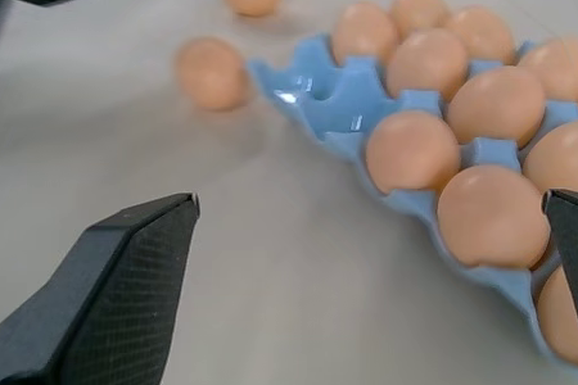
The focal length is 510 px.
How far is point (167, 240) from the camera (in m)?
0.085
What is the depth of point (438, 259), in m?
0.228
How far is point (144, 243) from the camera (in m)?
0.076
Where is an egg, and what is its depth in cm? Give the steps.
Location: (493, 225)
Edges: (493, 164), (493, 265)
Span in the image = 265 − 164 = 101 px
Physical span ≈ 4.2 cm
Distance from the camera = focal length × physical span ÷ span in the image = 510 × 4.2 ÷ 101 = 21.2 cm
